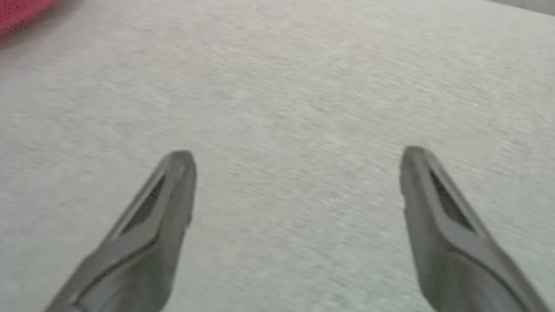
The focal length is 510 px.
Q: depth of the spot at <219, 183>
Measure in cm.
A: The depth is 20cm.
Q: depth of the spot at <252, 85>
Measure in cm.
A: The depth is 25cm.
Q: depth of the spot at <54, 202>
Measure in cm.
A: The depth is 20cm.
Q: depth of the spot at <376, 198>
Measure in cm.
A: The depth is 19cm.
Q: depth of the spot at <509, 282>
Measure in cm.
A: The depth is 7cm.
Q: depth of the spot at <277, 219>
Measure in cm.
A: The depth is 19cm.
